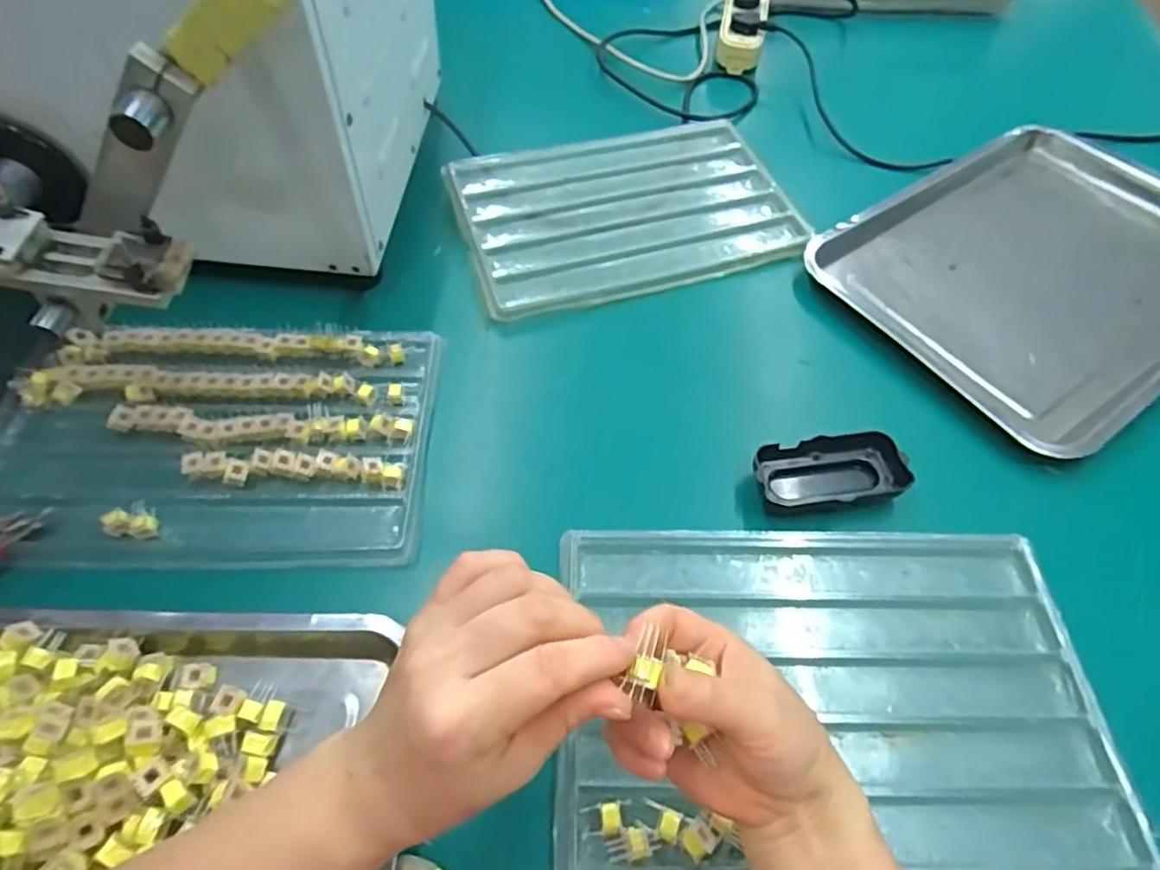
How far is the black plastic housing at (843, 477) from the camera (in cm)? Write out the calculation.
Edges: (756, 481), (906, 462)
Actual size ≈ 11.3 cm
Apparent size = sqrt((906 - 756)^2 + (481 - 462)^2) = 151 px
Focal length ≈ 650 px
Distance from the camera = focal length * actual size / apparent size = 650 * 11.3 / 151 = 48.6 cm
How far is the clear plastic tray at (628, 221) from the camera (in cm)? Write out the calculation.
Edges: (467, 244), (780, 187)
Actual size ≈ 32.4 cm
Apparent size = sqrt((780 - 467)^2 + (244 - 187)^2) = 318 px
Distance from the camera = focal length * actual size / apparent size = 650 * 32.4 / 318 = 66.2 cm
